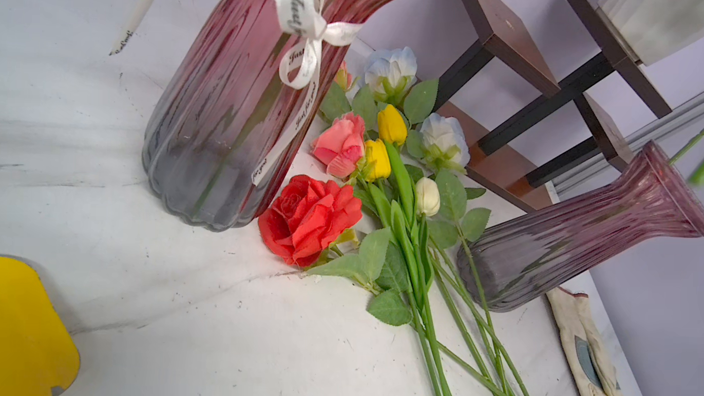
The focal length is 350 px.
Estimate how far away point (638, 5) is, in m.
0.418
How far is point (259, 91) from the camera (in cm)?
18.4
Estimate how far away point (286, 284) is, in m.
0.294
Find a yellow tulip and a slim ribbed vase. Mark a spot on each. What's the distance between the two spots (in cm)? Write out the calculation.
Yellow tulip: pixel (393, 131), depth ~ 42.2 cm
Slim ribbed vase: pixel (530, 253), depth ~ 39.2 cm
Difference across the image ~ 20.3 cm
Depth difference = 42.2 - 39.2 = 3.0 cm
Distance = sqrt(difference across the image**2 + depth difference**2) = sqrt(20.3**2 + 3.0**2) = 20.5 cm
